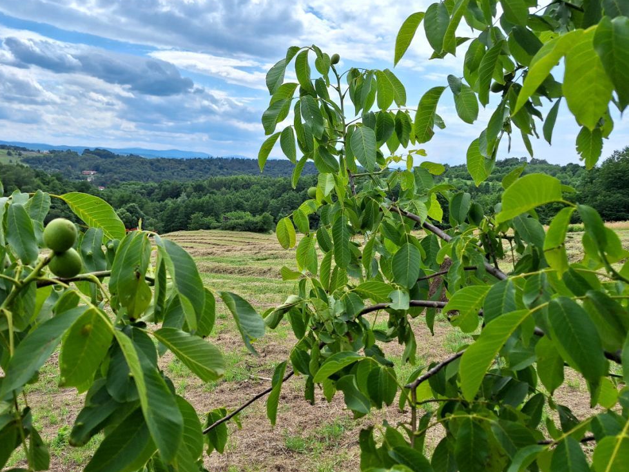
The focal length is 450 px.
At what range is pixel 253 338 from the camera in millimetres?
939

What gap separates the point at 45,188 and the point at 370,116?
40746mm

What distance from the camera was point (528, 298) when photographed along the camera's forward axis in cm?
89

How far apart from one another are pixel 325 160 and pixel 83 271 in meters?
0.96

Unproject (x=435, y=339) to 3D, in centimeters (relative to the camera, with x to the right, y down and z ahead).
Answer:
(211, 181, 799)

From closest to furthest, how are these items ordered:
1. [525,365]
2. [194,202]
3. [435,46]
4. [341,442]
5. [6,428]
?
[6,428], [525,365], [435,46], [341,442], [194,202]

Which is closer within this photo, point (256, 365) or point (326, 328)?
point (326, 328)

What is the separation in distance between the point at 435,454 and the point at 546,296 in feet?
1.76

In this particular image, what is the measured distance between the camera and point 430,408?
5.02 ft

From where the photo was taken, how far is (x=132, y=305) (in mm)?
739

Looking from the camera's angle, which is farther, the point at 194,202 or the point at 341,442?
the point at 194,202

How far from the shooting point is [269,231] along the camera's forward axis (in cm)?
3882

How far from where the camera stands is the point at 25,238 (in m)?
0.87

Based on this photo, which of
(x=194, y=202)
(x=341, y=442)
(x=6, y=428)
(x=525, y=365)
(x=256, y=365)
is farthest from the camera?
(x=194, y=202)

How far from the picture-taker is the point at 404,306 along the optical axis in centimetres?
143

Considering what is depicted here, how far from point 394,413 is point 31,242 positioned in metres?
4.66

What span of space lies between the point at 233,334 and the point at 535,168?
5.87m

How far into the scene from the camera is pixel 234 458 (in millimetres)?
4205

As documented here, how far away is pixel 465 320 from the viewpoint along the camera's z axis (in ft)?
3.65

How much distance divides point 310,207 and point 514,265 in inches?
35.1

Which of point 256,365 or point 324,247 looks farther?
point 256,365

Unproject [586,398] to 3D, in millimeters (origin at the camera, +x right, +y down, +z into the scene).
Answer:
(3041, 1822, 5232)

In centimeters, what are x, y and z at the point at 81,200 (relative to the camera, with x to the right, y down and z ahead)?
(-56, -8, 105)
